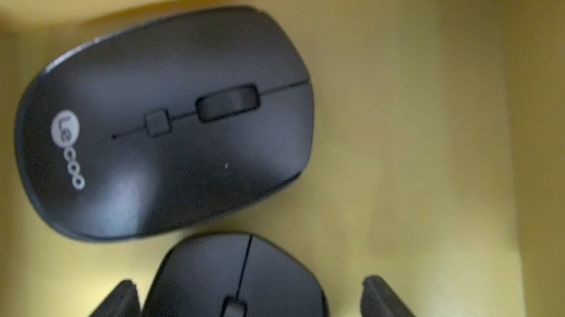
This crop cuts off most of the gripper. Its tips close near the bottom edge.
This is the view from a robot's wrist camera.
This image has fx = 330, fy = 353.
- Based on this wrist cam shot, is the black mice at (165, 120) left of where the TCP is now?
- yep
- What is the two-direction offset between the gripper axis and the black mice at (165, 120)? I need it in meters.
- left: 0.023m; up: 0.043m
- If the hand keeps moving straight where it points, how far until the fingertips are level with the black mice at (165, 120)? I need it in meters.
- 0.022m
